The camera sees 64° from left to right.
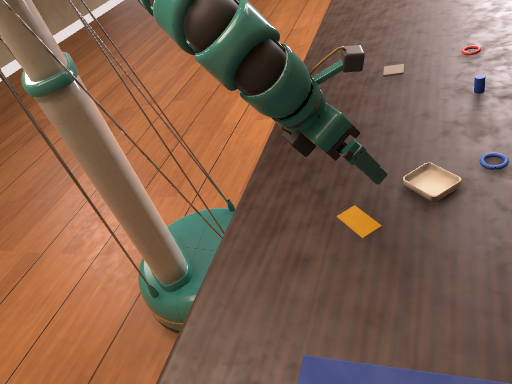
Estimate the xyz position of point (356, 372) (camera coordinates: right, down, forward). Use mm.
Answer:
(92, 165, 373)

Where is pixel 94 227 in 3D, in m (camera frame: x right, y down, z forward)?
(-0.909, 0.200, 2.293)

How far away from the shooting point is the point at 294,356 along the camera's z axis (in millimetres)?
531

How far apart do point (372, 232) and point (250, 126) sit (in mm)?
2095

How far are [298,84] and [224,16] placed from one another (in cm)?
10.6

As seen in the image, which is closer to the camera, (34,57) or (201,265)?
(34,57)

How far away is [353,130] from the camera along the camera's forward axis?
49.9 cm

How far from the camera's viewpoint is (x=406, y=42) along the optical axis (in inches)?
45.47

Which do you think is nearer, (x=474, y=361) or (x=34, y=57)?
(x=474, y=361)

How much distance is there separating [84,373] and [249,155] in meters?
1.391

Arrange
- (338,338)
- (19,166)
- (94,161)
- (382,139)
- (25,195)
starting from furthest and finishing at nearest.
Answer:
(19,166), (25,195), (94,161), (382,139), (338,338)

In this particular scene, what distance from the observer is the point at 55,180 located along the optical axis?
2879 mm

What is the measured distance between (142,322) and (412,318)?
137.5cm

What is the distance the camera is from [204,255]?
1575 mm

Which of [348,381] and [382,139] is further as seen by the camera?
[382,139]

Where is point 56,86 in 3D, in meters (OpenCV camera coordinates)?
(-0.488, -0.258, 0.997)

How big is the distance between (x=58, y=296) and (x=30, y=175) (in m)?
1.491

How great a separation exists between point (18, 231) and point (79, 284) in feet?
2.726

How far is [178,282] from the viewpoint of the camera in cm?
146.3

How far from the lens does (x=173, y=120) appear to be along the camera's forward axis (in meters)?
3.090

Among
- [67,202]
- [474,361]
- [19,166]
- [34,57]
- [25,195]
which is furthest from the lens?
[19,166]

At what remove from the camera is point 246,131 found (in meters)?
2.641

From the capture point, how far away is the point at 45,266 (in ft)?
7.036
